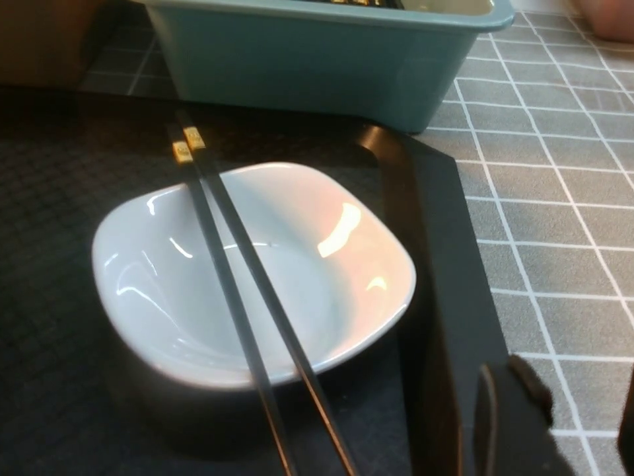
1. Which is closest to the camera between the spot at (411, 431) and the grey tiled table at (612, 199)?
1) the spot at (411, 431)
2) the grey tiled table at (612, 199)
1)
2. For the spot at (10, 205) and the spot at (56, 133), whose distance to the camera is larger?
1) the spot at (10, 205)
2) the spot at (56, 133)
2)
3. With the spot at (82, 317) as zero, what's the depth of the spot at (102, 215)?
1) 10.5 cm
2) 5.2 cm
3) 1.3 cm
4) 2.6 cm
2)
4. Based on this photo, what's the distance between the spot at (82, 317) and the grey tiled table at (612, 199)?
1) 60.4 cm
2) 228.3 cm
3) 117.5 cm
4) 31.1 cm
4)
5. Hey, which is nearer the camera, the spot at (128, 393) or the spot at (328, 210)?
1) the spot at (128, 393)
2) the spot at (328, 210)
1)
